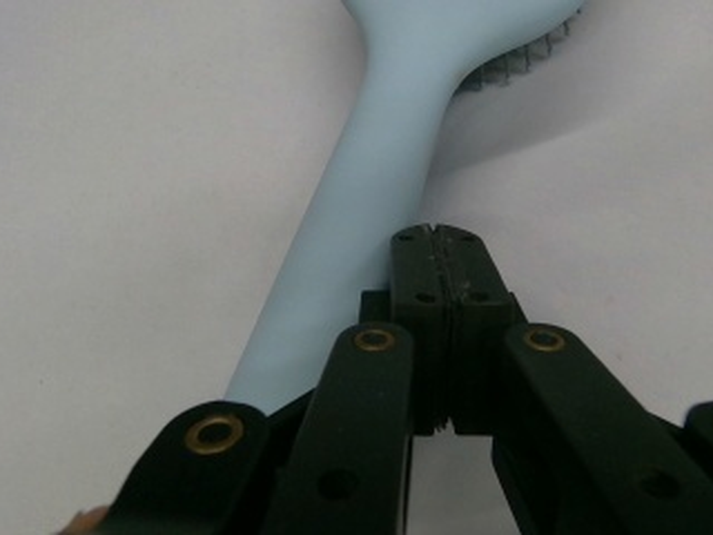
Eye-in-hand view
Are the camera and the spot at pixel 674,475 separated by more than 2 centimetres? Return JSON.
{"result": true}
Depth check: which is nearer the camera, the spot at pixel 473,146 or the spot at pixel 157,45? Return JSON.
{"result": "spot at pixel 473,146"}
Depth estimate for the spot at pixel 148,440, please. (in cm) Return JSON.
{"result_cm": 13.1}
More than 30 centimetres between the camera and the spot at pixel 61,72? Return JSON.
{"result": false}
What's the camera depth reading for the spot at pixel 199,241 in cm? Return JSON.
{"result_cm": 14.4}
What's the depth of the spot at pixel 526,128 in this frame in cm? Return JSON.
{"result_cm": 13.0}
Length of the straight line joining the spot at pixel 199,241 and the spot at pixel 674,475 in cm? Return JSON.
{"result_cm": 12.8}
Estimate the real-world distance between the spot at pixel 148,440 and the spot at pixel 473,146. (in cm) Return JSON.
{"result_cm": 11.7}
